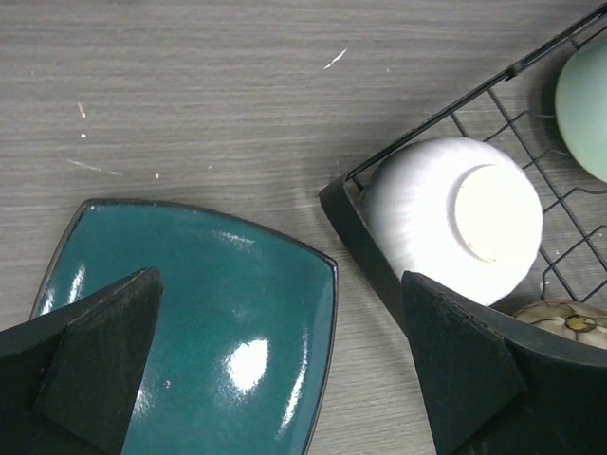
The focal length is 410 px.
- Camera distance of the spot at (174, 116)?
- Around 28.5 centimeters.
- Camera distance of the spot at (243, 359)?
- Around 26.3 centimeters.
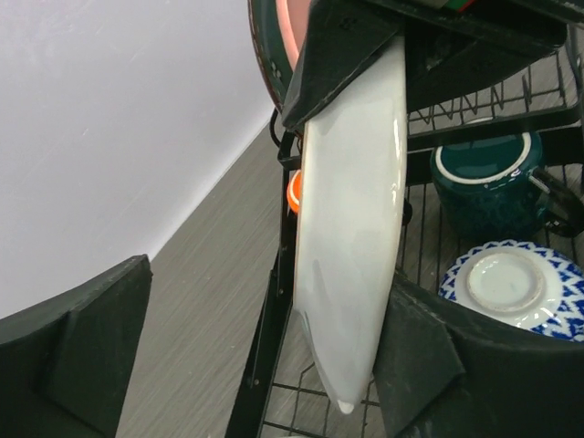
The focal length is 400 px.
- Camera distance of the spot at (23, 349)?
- Around 6.8 centimeters.
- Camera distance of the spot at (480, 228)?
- Around 36.0 centimeters.
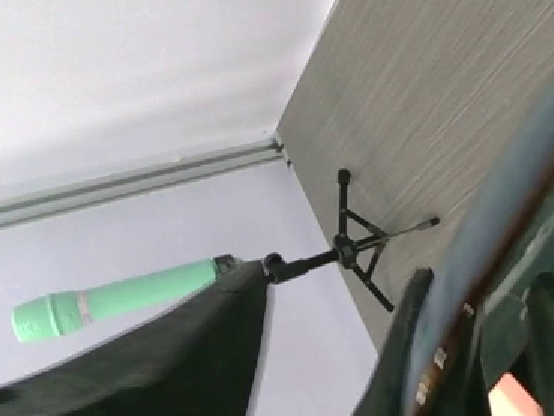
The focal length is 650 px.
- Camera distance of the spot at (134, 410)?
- Around 8.1 centimeters.
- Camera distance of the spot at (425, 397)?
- Around 16.8 centimeters.
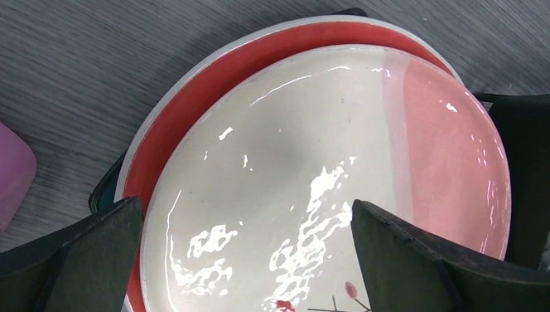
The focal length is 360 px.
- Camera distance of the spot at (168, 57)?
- Around 17.9 centimeters.
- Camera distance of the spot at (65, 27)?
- Around 15.9 centimeters.
